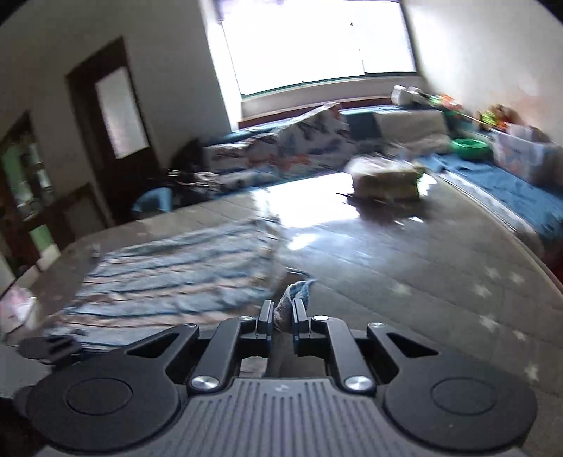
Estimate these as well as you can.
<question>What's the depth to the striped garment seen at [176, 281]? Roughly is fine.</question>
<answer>around 0.4 m</answer>
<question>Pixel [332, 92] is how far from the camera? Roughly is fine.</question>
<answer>around 2.4 m</answer>
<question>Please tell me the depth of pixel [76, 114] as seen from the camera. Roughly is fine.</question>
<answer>around 1.9 m</answer>
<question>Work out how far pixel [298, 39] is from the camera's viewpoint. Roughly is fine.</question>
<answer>around 2.2 m</answer>
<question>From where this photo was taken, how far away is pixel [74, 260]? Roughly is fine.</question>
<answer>around 0.6 m</answer>
